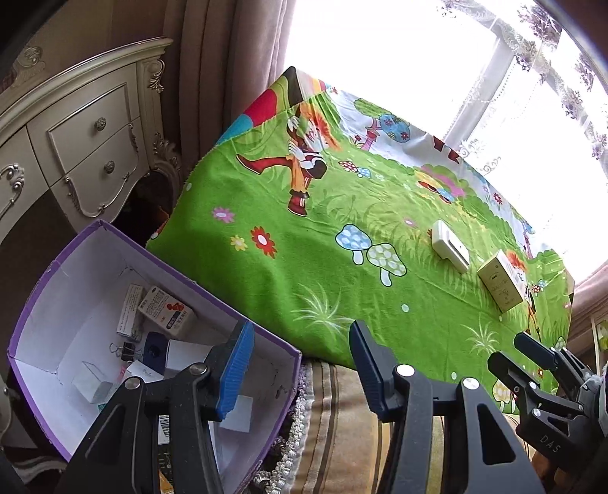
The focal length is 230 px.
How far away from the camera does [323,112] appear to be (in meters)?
0.41

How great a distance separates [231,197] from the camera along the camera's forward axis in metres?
0.23

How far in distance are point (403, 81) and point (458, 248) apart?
0.52 metres

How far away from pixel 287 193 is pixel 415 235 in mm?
203

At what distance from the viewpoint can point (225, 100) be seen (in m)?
0.47

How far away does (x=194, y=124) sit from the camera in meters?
0.49

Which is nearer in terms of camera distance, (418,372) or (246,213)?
(418,372)

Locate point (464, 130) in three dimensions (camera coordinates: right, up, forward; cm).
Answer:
(50.3, 40.3, 49.3)

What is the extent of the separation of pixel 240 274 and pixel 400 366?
16.5 centimetres

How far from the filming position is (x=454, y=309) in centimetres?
26.9

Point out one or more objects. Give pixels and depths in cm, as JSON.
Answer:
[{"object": "storage box", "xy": [182, 279], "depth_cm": 20.7}]

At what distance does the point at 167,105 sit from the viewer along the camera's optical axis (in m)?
0.43

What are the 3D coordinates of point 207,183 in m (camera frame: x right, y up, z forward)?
(-0.098, 0.084, 0.225)

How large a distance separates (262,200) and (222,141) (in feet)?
0.29

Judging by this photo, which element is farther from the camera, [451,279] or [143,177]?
[143,177]

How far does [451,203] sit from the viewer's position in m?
0.45

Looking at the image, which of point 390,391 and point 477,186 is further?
point 477,186

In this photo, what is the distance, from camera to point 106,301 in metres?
0.26
